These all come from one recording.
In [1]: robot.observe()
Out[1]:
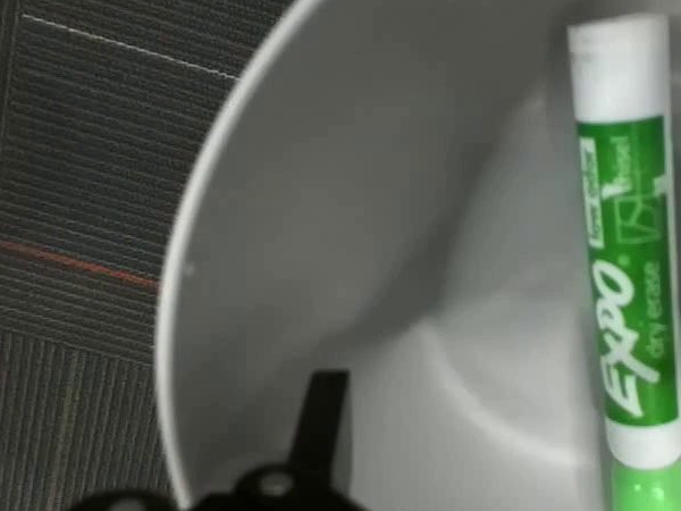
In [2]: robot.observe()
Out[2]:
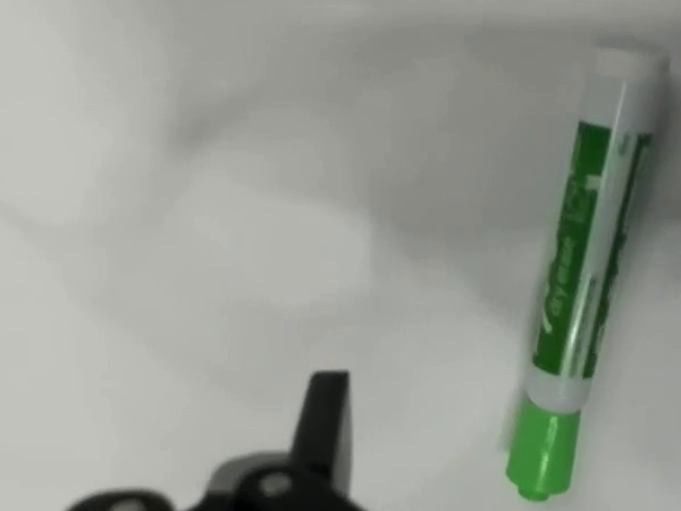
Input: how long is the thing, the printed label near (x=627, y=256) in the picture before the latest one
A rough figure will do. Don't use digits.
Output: six centimetres
